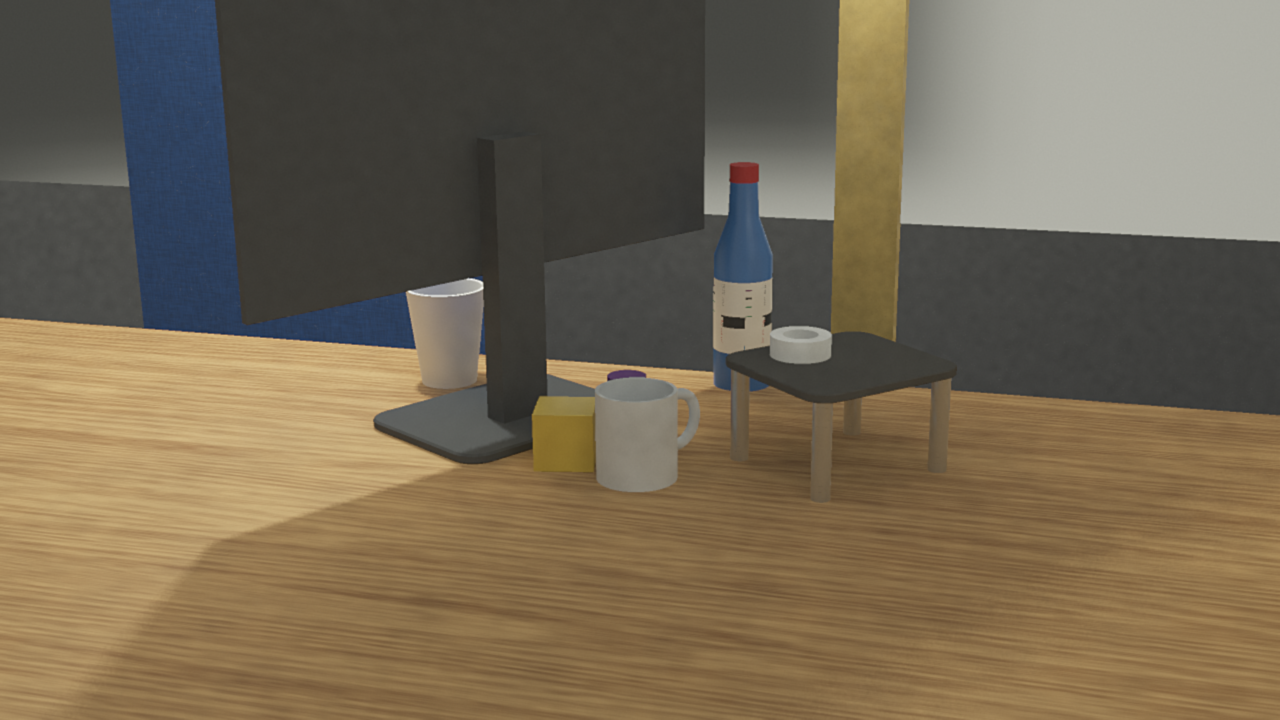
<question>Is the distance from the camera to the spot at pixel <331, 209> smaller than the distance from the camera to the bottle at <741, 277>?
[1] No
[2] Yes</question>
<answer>2</answer>
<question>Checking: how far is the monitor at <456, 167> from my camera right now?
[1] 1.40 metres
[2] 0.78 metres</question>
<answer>1</answer>
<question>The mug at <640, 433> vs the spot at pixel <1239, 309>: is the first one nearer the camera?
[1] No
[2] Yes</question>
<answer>2</answer>
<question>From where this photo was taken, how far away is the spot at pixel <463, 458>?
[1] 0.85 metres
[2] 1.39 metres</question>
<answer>2</answer>
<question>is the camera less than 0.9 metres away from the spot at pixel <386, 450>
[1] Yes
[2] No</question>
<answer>2</answer>
